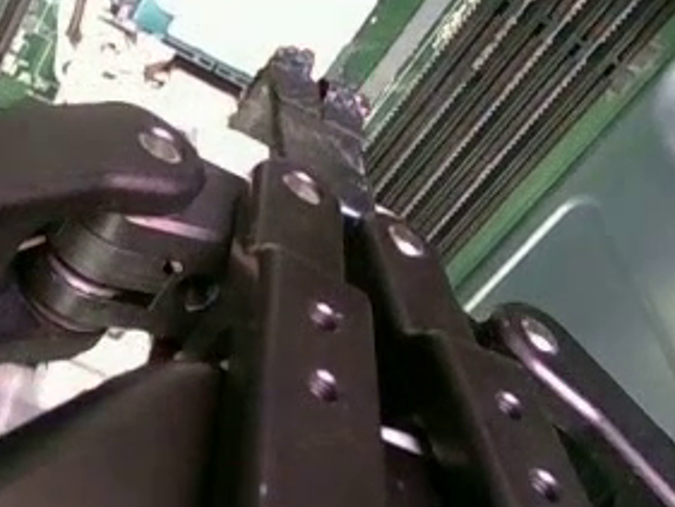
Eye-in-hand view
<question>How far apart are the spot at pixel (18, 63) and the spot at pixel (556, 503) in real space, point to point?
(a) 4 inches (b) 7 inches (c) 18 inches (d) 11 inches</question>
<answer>b</answer>
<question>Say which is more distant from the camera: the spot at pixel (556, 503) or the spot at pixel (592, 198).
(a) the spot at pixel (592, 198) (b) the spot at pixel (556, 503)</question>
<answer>a</answer>
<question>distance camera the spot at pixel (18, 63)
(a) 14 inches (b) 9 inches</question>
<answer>b</answer>
